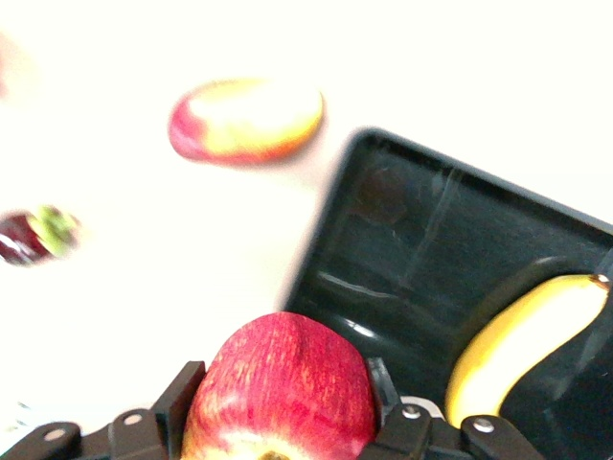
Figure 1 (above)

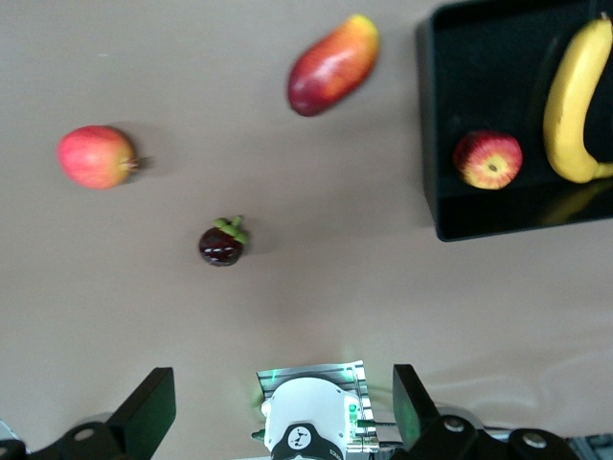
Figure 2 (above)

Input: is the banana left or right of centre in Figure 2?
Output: right
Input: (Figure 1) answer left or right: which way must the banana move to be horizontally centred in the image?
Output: left
